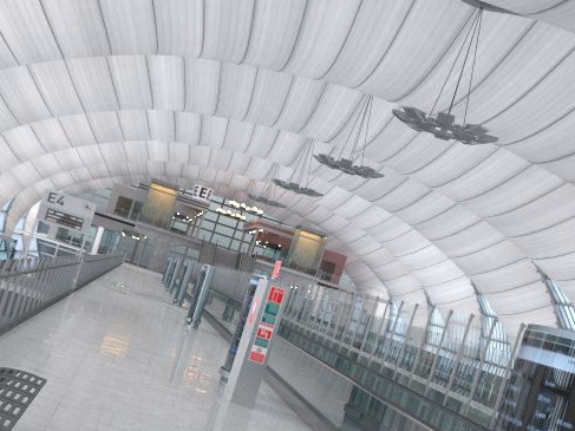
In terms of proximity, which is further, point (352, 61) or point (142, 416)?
point (352, 61)

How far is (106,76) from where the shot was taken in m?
60.2

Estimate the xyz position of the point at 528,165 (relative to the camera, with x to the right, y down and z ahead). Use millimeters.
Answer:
(13725, -2792, 61071)

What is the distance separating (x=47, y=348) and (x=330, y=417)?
398 centimetres

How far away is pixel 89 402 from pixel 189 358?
9053mm

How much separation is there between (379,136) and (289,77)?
23.5 feet

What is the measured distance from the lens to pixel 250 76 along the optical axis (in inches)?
2361

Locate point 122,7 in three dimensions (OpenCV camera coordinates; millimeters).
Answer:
(-6692, -8378, 42480)

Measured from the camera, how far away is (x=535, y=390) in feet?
15.2

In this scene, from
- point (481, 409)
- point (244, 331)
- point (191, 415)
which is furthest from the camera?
point (244, 331)

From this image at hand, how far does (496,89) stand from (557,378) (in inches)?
1621

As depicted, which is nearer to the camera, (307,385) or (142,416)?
(142,416)

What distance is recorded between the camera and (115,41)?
45.3 meters

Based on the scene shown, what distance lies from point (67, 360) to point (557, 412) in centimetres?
1005

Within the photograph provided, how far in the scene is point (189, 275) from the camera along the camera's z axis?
139 ft

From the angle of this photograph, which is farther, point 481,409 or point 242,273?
point 242,273

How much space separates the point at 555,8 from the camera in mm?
31260

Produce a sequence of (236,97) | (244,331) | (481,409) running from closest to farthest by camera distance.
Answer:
(481,409), (244,331), (236,97)

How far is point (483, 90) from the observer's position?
44.9m

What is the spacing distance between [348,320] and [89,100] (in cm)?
4344

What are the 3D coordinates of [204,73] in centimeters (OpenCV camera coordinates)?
(-475, -807, 6015)

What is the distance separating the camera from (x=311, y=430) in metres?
14.4

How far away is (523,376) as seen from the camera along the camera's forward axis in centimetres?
480
